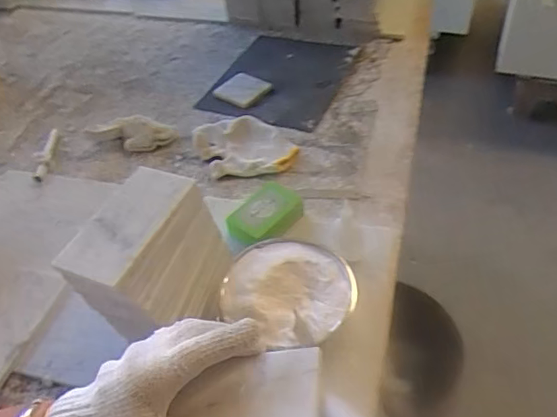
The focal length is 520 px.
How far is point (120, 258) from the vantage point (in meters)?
0.482

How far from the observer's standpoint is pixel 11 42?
1.004 meters

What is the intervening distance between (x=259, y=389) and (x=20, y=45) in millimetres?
907

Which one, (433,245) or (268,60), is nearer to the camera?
(268,60)

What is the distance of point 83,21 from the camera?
3.375 ft

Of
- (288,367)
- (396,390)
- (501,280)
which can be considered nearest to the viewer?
(288,367)

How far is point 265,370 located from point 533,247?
145.9 centimetres

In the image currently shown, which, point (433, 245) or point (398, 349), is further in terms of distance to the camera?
point (433, 245)

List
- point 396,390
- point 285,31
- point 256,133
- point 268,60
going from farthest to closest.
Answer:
point 396,390 → point 285,31 → point 268,60 → point 256,133

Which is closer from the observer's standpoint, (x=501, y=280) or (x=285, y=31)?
(x=285, y=31)

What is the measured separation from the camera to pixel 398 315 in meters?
1.136

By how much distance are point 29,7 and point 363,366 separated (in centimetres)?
96.5

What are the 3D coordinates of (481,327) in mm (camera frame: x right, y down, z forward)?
(591, 348, 1510)

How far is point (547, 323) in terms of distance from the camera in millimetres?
1476

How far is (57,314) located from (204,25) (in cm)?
61.8

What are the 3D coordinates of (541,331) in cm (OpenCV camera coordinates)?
(74.7, 34.8, 146.9)

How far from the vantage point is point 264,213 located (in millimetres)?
664

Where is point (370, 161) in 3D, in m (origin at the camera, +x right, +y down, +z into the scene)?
(0.138, -0.070, 0.774)

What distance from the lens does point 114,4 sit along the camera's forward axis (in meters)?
1.056

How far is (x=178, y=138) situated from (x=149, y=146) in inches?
1.80

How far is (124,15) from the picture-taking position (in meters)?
1.021

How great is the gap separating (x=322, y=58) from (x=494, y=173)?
1041 millimetres

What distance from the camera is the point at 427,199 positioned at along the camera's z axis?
1.721 m
